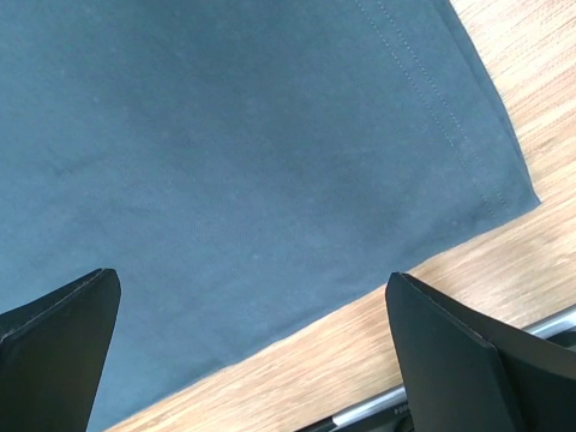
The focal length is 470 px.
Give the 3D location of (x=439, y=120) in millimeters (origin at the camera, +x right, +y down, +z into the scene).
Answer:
(64, -40, 203)

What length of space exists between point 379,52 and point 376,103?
0.02m

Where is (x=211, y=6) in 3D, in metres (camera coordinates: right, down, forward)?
(-0.030, -0.082, 0.182)

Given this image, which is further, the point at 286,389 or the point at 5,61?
the point at 286,389

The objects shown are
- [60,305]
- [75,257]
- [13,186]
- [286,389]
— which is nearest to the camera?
[60,305]

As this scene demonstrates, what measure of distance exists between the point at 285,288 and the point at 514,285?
0.389 feet

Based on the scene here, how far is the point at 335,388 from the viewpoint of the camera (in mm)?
294

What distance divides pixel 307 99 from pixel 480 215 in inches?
3.87

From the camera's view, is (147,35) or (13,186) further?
(13,186)

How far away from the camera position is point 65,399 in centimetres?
10.5

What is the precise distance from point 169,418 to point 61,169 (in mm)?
192

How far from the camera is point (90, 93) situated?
20.1 centimetres

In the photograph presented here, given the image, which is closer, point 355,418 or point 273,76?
point 273,76

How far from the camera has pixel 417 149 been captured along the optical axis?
0.21m

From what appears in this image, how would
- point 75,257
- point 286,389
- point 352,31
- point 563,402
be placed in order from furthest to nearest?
point 286,389 > point 75,257 > point 352,31 > point 563,402

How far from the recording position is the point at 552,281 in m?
0.25

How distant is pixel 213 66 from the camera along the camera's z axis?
0.19m

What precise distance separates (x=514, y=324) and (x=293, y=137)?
0.16 meters

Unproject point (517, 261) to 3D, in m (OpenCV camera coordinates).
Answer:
(0.114, 0.023, 0.240)

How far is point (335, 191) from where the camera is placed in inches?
8.73

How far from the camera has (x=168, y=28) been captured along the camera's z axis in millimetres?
187

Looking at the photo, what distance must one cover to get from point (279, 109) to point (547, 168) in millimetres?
122

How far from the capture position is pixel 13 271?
256 millimetres
